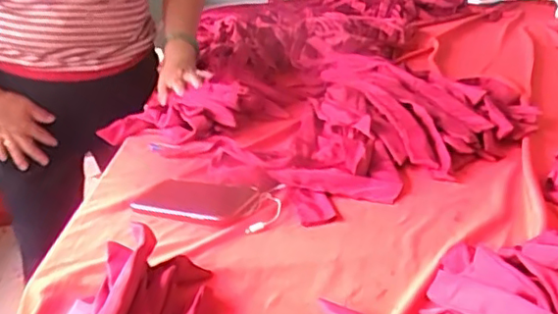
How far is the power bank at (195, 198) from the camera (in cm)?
74.5
